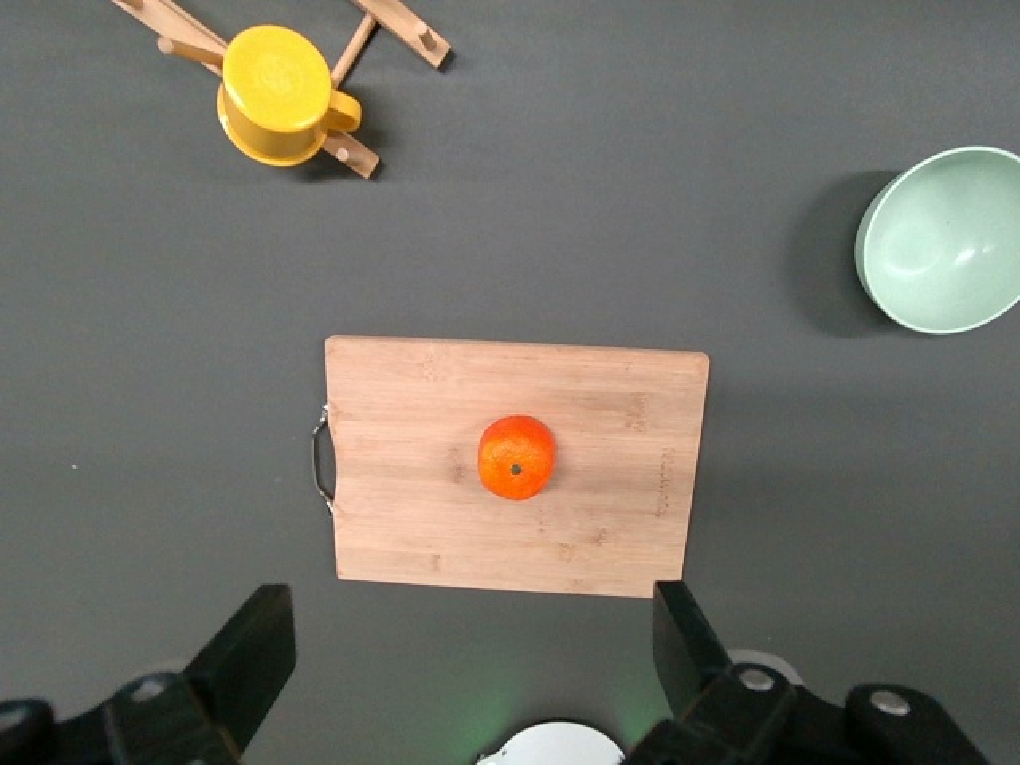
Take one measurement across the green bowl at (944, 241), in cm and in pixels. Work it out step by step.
True size ≈ 13.3 cm
Edges: (936, 155), (936, 335)
Apparent size = 335 - 155 = 180 px
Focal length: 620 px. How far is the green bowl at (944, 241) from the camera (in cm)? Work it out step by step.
Distance = focal length · true size / apparent size = 620 · 13.3 / 180 = 45.8 cm
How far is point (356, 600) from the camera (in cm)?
61.5
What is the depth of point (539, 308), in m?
0.530
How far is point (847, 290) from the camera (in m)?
0.515
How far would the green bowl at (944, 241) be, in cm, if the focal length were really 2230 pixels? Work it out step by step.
Distance = focal length · true size / apparent size = 2230 · 13.3 / 180 = 164.8 cm
